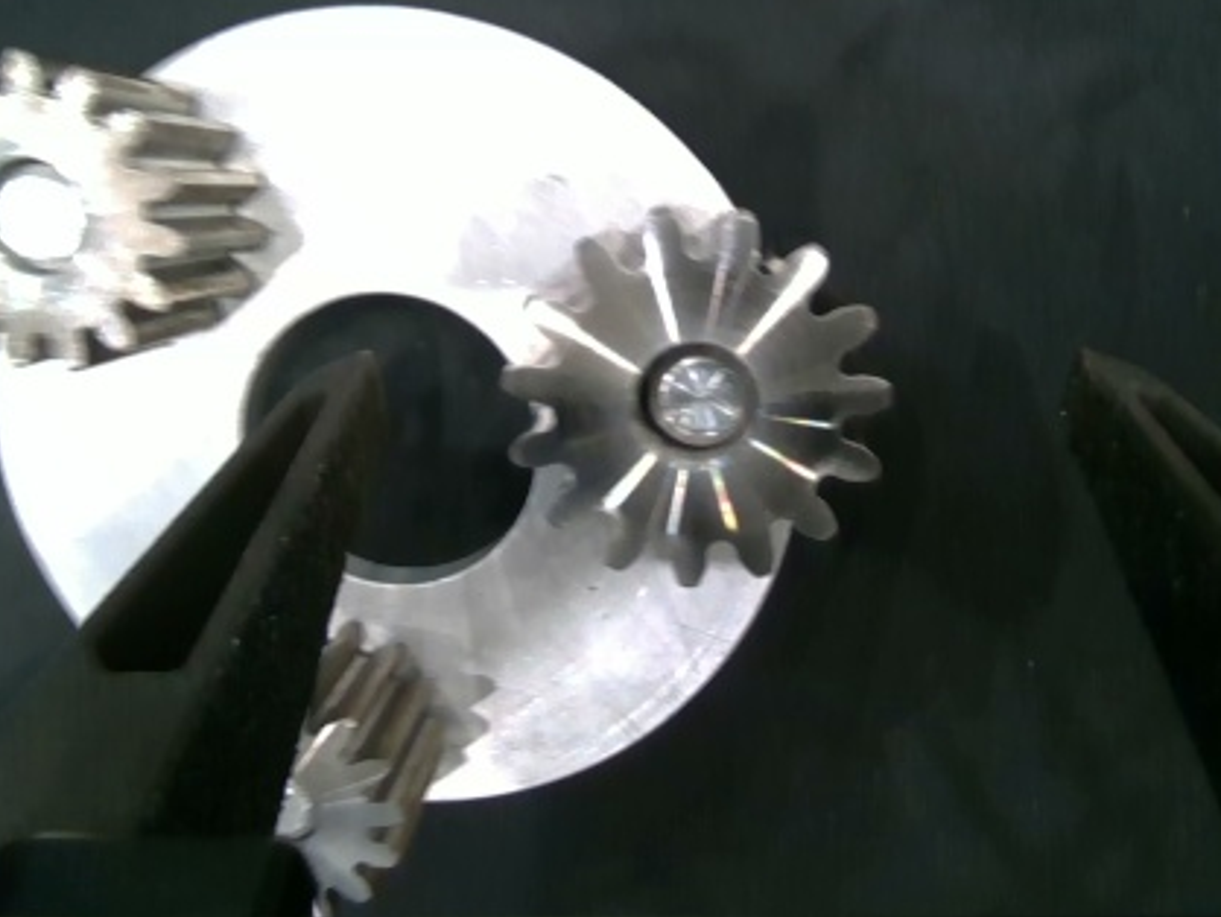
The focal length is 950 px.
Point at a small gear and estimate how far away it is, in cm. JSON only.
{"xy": [80, 229], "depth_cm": 12.7}
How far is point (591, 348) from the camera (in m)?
0.116
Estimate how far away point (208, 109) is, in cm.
14.9
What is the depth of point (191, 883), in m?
0.061
